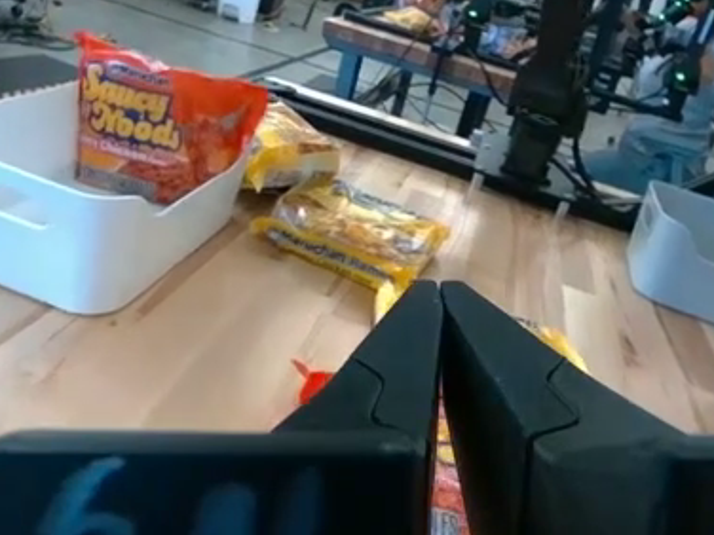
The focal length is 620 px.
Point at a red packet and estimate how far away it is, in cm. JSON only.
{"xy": [160, 133], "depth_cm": 45.5}
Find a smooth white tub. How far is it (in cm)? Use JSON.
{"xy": [65, 228], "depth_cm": 32.3}
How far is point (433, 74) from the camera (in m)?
1.830
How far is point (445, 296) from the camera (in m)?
0.098
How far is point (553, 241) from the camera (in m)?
0.656
